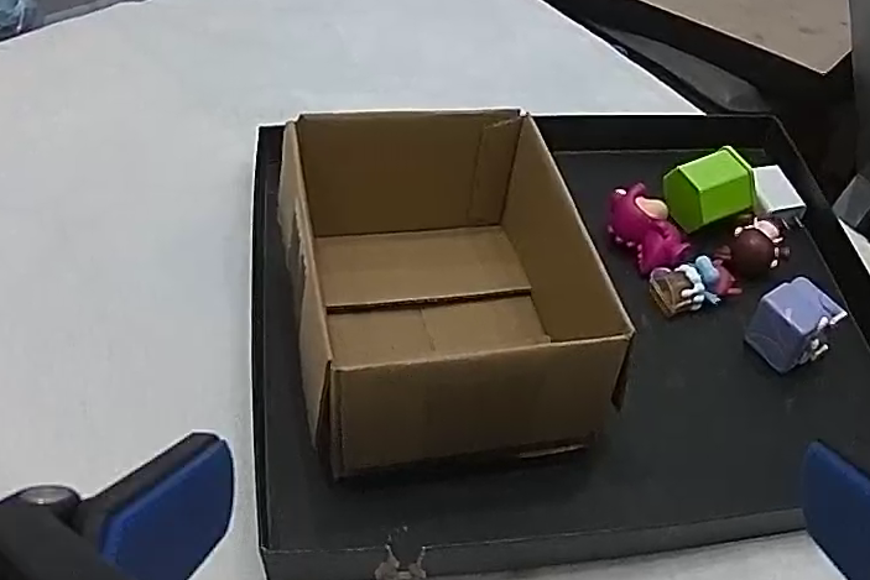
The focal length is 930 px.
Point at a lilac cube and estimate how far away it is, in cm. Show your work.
Position in the image: (795, 322)
Opposite edges: (763, 361), (821, 289)
Span in the image = sqrt((821 - 763)^2 + (361 - 289)^2) = 92 px
Actual span: about 6.1 cm
Distance from the camera = focal length * actual span / span in the image = 930 * 6.1 / 92 = 61.7 cm
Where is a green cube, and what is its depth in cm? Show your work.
Position in the image: (709, 186)
Opposite edges: (667, 204), (753, 175)
Span in the image = sqrt((753 - 667)^2 + (204 - 175)^2) = 91 px
Actual span: about 6.6 cm
Distance from the camera = focal length * actual span / span in the image = 930 * 6.6 / 91 = 67.5 cm
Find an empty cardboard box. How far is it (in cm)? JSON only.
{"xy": [453, 307], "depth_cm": 57.6}
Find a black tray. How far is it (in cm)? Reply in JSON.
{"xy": [593, 532], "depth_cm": 44.4}
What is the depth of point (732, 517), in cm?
46.5
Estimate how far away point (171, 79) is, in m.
0.75
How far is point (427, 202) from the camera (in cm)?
60.7
